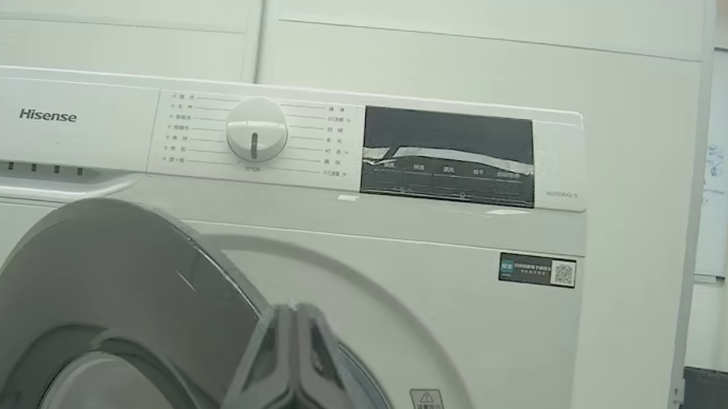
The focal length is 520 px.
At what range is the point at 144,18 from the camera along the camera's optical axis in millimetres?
1100

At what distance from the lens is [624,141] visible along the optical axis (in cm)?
119.6

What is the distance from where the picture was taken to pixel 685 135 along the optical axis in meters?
1.214

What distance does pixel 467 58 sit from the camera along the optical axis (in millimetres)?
1157

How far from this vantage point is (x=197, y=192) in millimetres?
451

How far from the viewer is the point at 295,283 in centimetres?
45.5

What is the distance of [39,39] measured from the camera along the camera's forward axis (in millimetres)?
1074

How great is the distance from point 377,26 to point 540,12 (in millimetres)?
345

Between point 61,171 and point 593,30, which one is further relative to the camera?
point 593,30

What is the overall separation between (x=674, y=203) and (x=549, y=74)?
1.290ft

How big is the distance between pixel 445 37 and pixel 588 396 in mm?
828

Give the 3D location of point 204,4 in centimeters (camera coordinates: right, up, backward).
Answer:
(-34.6, 43.3, -111.6)

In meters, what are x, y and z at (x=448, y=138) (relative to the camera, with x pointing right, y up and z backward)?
(0.075, 0.058, -0.492)

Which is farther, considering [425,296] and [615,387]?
[615,387]

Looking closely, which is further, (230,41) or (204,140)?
(230,41)

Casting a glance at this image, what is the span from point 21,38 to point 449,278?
111.7 cm

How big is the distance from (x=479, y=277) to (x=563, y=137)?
15.4cm

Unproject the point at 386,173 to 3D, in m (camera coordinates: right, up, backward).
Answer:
(0.019, 0.026, -0.477)

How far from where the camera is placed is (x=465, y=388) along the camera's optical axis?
456 mm

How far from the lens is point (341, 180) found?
47.0 centimetres

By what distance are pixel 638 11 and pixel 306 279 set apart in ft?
3.560
